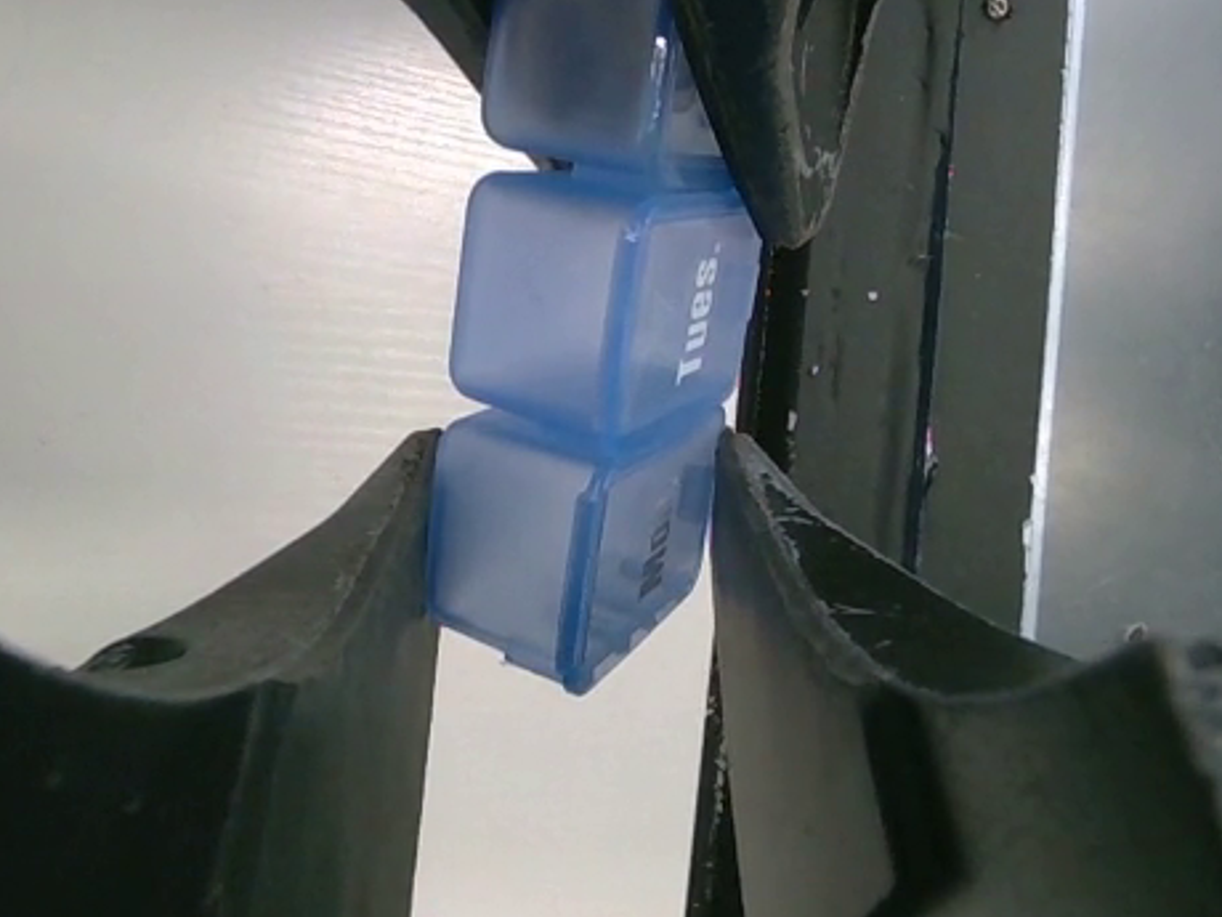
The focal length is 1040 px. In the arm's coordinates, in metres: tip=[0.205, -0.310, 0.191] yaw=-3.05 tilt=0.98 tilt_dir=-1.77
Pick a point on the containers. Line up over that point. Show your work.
Containers: at (596, 309)
Going straight down, the gripper lands at: (583, 455)
Error right in the picture ~ -0.015 m
Error up in the picture ~ 0.018 m
Picture right, in the arm's axes = (cos(yaw), sin(yaw)) = (cos(-3.05), sin(-3.05)) = (-0.996, -0.091)
Picture up, in the arm's axes = (-sin(yaw), cos(yaw)) = (0.091, -0.996)
Move = error right * picture right + error up * picture up = -0.015 * (-0.996, -0.091) + 0.018 * (0.091, -0.996) = (0.017, -0.017) m
New position = tip + move = (0.205, -0.310) + (0.017, -0.017) = (0.222, -0.327) m
Length of the move = sqrt(0.017**2 + (-0.017)**2) = 0.024 m
Lined up already (within 0.02 m)? 0.024 >= 0.02, so no
